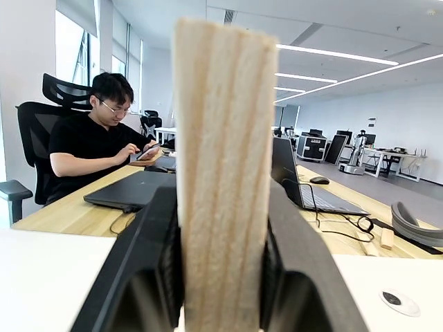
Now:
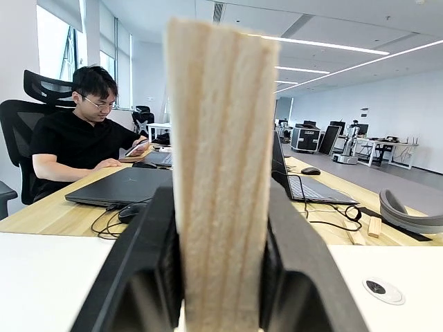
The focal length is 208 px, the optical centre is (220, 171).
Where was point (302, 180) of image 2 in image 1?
[313, 190]
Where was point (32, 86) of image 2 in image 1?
[50, 88]
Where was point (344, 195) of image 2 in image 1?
[354, 206]
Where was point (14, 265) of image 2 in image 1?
[39, 263]
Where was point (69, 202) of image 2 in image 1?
[87, 203]
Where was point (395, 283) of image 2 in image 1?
[411, 295]
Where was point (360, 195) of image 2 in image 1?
[371, 206]
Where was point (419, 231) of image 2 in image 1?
[431, 244]
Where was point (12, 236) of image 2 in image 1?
[35, 235]
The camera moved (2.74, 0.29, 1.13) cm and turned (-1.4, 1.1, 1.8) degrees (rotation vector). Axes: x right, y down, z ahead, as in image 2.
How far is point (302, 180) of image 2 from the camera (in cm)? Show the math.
Same point in image 1: (313, 190)
Lens distortion: small
Without the rotation = (313, 190) rotated by (1.4, -1.1, -1.8) degrees = (309, 182)
Shift in x = 309 - 302 = 7 px, too small to triangulate
Estimated depth: about 98.2 cm
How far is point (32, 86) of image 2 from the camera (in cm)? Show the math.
Same point in image 1: (50, 88)
Lens distortion: small
Without the rotation = (50, 88) rotated by (1.4, -1.1, -1.8) degrees = (39, 86)
Shift in x = 39 - 32 = 7 px, too small to triangulate
Estimated depth: about 100.4 cm
